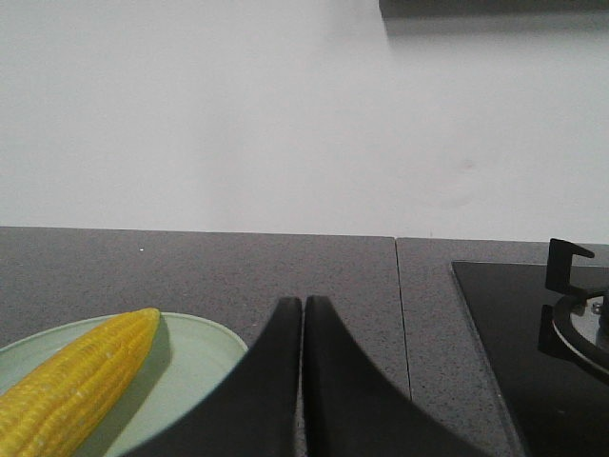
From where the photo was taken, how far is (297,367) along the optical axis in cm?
8.8

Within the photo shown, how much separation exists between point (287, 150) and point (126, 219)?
0.275 meters

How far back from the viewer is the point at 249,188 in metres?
0.678

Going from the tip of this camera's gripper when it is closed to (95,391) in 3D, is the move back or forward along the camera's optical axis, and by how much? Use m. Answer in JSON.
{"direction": "forward", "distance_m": 0.154}

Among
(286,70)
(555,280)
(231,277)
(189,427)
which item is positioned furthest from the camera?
(286,70)

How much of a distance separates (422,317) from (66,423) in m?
0.298

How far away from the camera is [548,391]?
0.322 metres

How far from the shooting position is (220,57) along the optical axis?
2.080 feet

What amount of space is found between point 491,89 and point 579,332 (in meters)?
0.326

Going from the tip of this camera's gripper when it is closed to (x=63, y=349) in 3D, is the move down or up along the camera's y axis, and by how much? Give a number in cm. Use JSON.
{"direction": "down", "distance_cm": 5.4}

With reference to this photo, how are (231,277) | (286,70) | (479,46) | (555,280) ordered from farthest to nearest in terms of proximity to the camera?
(286,70) > (479,46) > (231,277) > (555,280)

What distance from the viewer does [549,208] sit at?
0.624 m

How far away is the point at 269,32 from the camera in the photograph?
0.616 m

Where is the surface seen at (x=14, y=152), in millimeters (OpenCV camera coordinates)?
(-437, -91, 721)

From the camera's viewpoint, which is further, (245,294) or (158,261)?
(158,261)

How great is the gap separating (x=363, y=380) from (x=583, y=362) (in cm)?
34.8

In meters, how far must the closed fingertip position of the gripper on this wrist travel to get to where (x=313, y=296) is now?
0.009

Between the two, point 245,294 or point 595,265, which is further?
point 595,265

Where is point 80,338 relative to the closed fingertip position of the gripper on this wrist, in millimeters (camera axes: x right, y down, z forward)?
(-144, 51, 187)

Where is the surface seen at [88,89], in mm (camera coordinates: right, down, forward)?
(-306, -176, 675)

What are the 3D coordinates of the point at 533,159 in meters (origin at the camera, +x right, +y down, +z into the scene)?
(0.293, -0.069, 0.609)

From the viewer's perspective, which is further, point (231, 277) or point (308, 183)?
point (308, 183)

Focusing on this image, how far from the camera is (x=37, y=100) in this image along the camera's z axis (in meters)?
0.692

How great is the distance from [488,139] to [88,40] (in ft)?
1.816

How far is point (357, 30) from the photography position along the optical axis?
598 millimetres

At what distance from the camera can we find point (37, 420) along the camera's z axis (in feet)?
0.778

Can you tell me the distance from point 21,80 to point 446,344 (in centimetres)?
67.2
